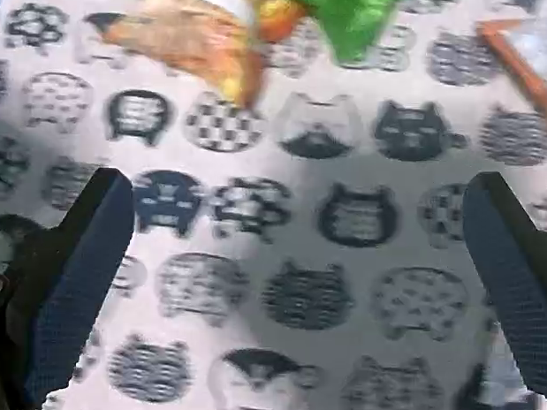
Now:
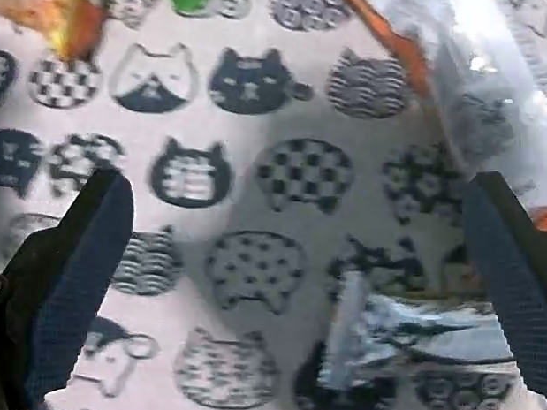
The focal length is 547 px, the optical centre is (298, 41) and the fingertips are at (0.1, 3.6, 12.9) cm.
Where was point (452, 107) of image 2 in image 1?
out of view
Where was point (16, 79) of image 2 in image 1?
[171, 121]
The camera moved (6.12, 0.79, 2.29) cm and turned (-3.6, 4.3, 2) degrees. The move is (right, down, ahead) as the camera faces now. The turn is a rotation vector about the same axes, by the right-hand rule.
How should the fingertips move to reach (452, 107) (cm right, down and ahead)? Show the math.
Same point in image 1: out of view, so can't triangulate
Depth: about 20.0 cm
Right of the camera: about 5.8 cm
Down from the camera: about 2.5 cm
From the fingertips = (right, down, depth) - fingertips = (5.8, 2.5, 20.0) - (0.1, 3.6, 12.9) = (5.7, -1.1, 7.1) cm
Between the fingers? no
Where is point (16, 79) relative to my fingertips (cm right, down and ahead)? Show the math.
Same point in image 1: (171, 121)
Lens distortion: too large to triangulate
Depth: about 26.3 cm
Right of the camera: about -15.0 cm
Down from the camera: about 2.0 cm
From the fingertips = (right, down, depth) - fingertips = (-15.0, 2.0, 26.3) - (0.1, 3.6, 12.9) = (-15.1, -1.6, 13.4) cm
Between the fingers? no
